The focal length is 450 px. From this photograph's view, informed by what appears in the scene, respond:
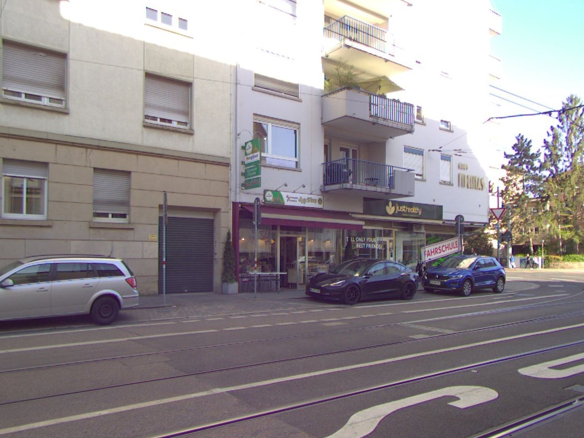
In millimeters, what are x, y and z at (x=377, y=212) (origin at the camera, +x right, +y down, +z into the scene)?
(3953, -272, 21837)

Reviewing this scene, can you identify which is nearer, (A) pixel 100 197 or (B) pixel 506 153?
(A) pixel 100 197

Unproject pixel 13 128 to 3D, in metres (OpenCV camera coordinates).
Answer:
(-7.80, -2.44, 12.10)

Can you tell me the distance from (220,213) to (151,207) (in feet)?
8.79

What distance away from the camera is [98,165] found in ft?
45.2

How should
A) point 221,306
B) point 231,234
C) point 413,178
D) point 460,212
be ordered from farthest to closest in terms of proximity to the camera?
point 460,212, point 413,178, point 231,234, point 221,306

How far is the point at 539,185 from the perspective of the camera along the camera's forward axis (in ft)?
193

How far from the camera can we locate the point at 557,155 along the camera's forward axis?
60.8 meters

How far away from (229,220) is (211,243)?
40.1 inches

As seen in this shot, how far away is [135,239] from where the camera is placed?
14.3m

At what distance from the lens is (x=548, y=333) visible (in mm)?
8642

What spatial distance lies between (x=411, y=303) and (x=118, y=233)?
30.7 feet

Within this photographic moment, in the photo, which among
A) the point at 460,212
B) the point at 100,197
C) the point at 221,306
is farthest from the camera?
the point at 460,212

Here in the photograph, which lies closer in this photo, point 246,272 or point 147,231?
point 147,231

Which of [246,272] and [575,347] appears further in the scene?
[246,272]

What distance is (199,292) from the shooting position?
1498cm

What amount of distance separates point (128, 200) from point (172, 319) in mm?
5431

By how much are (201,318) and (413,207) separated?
1550 cm

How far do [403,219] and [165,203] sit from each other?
1399 centimetres

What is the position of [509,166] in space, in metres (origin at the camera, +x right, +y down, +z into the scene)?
(27.88, -6.43, 61.79)

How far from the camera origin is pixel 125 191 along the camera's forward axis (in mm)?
14306

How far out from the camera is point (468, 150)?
26.7 m

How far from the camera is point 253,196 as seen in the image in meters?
15.2
